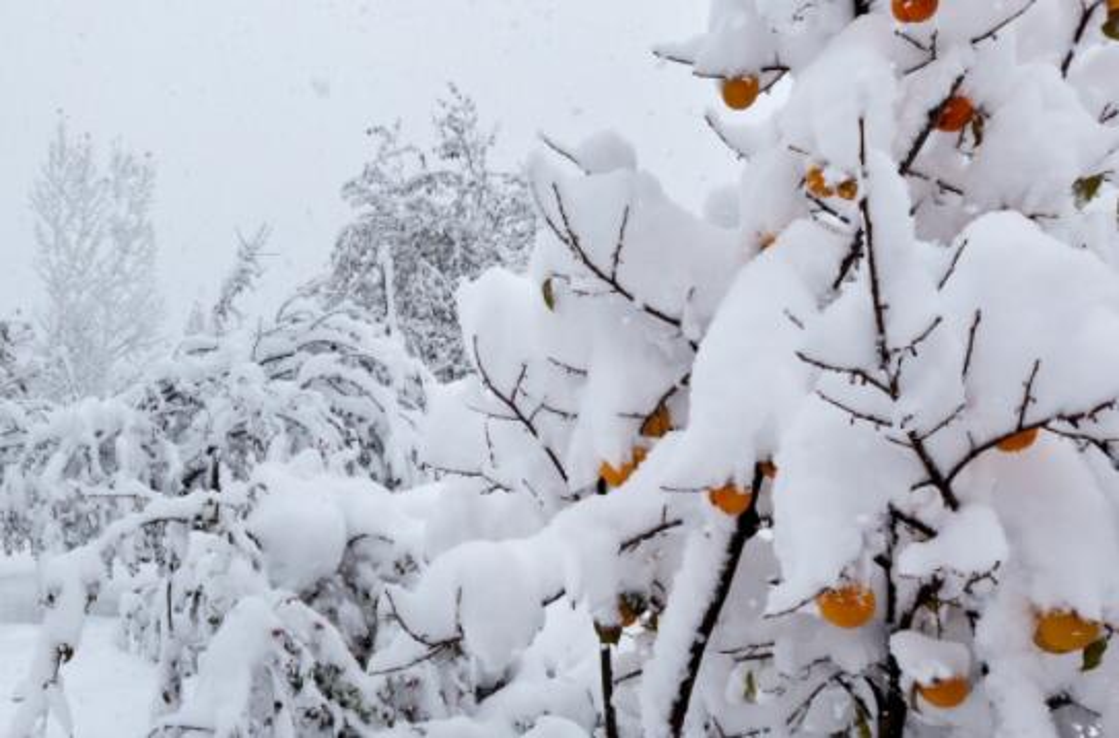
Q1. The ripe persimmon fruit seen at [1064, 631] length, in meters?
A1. Approximately 0.07 m.

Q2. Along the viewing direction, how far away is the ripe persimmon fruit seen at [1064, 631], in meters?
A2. Roughly 1.76 m from the viewpoint.

